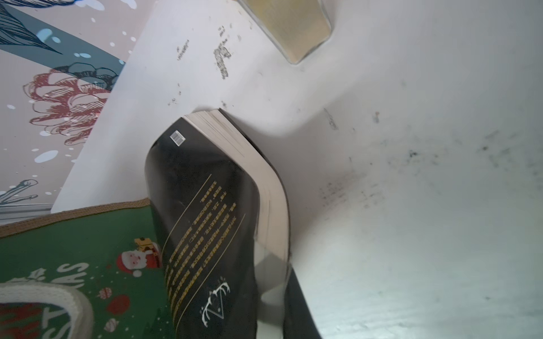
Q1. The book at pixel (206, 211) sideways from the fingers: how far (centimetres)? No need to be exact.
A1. left: 5 centimeters

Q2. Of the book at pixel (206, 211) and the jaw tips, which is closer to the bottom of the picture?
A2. the jaw tips

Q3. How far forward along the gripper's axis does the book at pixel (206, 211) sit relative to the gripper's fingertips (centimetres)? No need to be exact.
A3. ~5 centimeters

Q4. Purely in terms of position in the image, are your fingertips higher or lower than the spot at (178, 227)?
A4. lower

